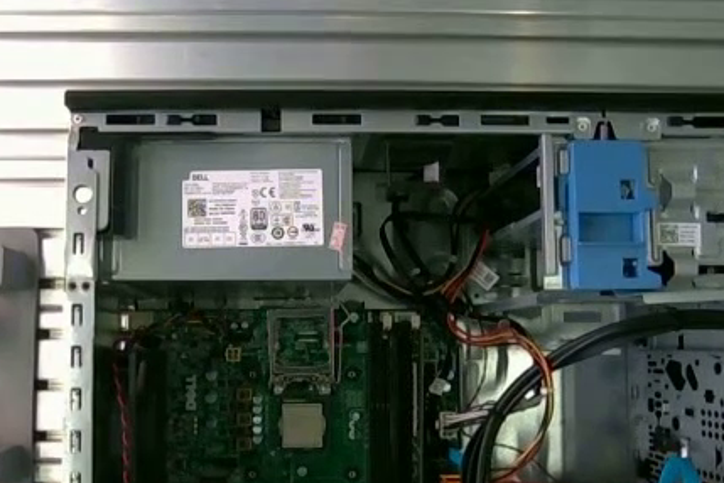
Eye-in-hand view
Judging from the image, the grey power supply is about 4.8 inches long.
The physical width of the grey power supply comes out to 3.1 inches.
